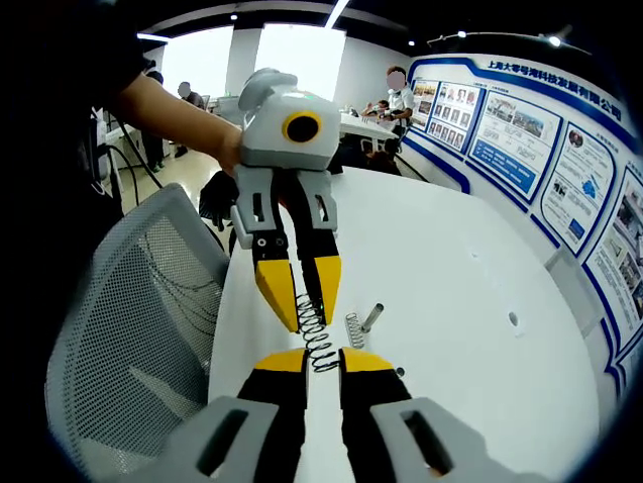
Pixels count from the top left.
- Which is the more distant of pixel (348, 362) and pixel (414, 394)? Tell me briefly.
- Pixel (414, 394) is further.
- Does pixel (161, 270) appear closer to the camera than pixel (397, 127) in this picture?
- yes
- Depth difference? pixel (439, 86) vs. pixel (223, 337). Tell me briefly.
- Around 88.0 inches deeper.
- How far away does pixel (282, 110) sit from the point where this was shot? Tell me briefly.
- Somewhere near 4.8 inches.
